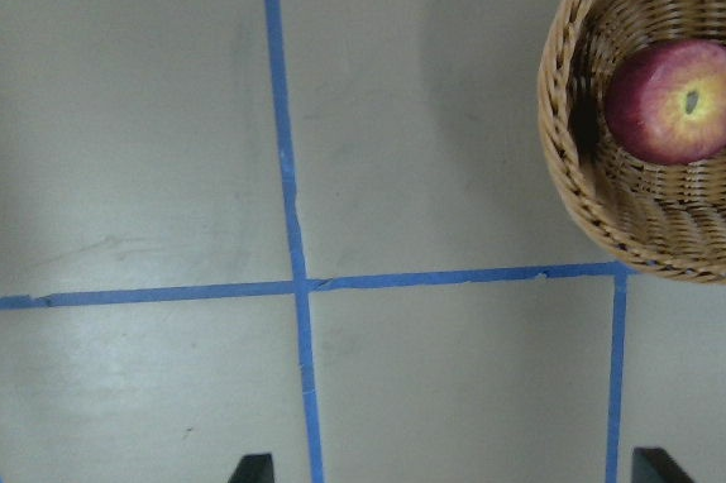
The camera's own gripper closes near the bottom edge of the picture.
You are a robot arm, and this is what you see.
Measured sideways from the fingers, the position of the apple located at x=677, y=95 is 14.0cm to the right.
According to the wrist camera, the apple located at x=677, y=95 sits relative to the claw's center line at 12.7cm up.
